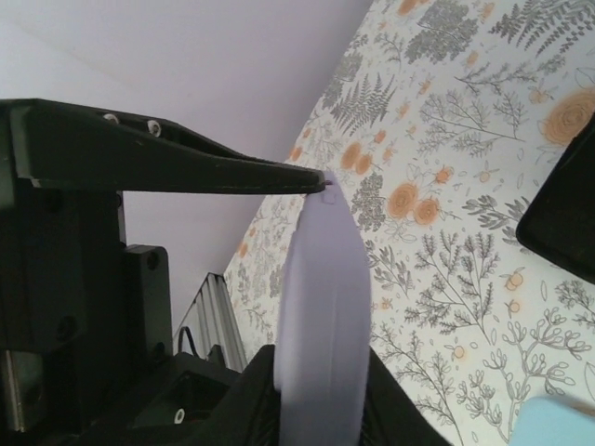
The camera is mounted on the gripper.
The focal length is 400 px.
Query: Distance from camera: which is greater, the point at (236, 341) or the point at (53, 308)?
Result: the point at (236, 341)
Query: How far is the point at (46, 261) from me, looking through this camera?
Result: approximately 115 mm
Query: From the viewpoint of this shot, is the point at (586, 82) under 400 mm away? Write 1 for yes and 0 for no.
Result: 1
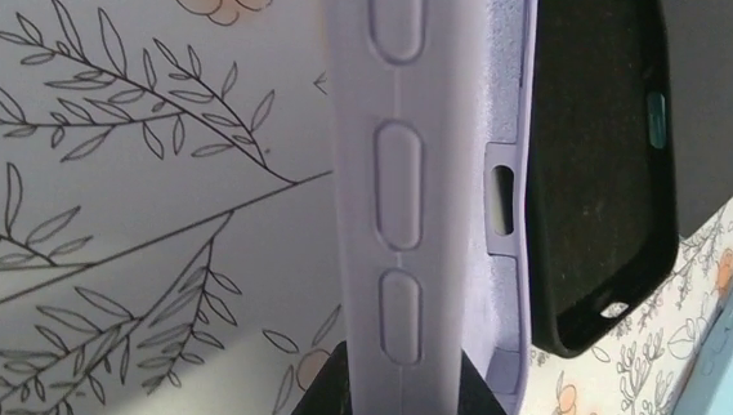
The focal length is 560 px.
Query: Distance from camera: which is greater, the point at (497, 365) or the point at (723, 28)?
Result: the point at (723, 28)
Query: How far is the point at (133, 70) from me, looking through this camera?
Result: approximately 90 mm
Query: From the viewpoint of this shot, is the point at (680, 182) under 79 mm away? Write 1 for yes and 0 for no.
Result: 0
